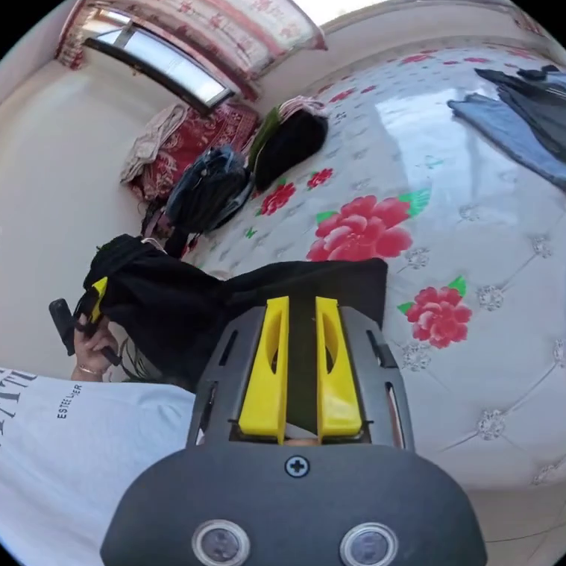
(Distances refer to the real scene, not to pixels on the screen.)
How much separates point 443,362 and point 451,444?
0.099 metres

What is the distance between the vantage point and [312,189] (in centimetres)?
56.0

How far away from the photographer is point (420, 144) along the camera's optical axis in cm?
36.8

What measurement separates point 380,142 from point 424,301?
0.470 metres

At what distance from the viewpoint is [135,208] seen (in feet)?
4.624

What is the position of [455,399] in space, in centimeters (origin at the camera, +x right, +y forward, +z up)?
(19.7, 16.3, -12.7)

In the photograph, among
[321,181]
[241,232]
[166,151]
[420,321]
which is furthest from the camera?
[166,151]

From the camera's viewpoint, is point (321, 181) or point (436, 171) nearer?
point (436, 171)

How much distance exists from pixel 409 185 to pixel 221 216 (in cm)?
76.9

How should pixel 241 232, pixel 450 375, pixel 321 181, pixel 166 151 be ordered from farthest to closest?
pixel 166 151, pixel 241 232, pixel 321 181, pixel 450 375

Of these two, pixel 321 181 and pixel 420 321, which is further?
pixel 321 181

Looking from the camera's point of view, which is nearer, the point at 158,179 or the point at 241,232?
the point at 241,232

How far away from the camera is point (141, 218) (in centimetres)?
144.4

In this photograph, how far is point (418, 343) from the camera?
22.4cm

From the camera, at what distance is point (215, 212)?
0.885 m

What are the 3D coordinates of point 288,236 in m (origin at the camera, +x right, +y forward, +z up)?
(0.013, 0.529, 0.121)

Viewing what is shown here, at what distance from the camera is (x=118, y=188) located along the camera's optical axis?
1.310m

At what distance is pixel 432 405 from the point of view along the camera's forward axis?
0.177 meters

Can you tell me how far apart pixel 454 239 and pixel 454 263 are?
0.138 feet

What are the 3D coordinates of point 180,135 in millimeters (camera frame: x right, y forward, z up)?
(-770, 1252, 1126)

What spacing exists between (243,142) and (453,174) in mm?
1726

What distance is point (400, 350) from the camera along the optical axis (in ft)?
0.772

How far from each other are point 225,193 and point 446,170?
78.1cm
